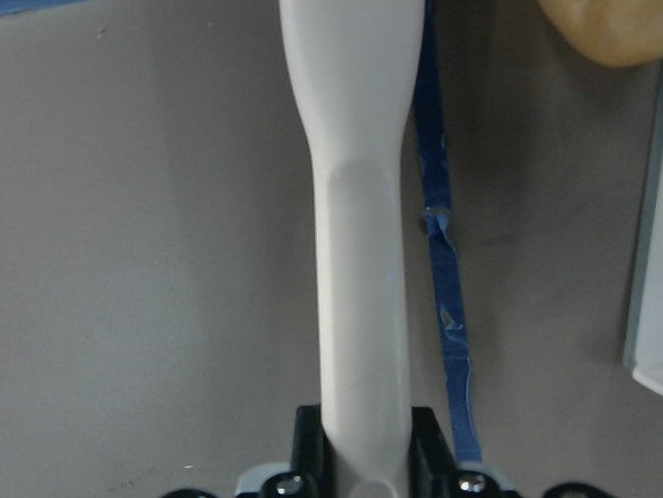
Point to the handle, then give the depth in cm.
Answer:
(360, 261), 14.0 cm

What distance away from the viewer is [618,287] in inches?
7.81

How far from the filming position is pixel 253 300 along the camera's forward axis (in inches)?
8.37

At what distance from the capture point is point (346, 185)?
0.464ft

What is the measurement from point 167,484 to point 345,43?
0.19 m

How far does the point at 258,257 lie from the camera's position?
0.692ft

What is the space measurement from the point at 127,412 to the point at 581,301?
186mm

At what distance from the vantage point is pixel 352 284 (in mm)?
140

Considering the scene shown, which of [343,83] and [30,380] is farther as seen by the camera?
[30,380]

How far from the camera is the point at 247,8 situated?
0.20 m

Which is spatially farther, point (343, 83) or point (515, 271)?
point (515, 271)

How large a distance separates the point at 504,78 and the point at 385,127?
7.8 centimetres

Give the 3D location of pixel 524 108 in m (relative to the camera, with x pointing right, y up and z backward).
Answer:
(0.070, 0.051, -0.197)

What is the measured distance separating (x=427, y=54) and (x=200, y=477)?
191mm

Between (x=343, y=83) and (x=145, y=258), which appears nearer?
(x=343, y=83)

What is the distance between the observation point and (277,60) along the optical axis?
0.20 meters

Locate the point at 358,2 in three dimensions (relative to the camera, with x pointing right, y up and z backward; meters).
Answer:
(0.007, 0.063, -0.138)

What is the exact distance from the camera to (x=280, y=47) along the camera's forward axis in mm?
204
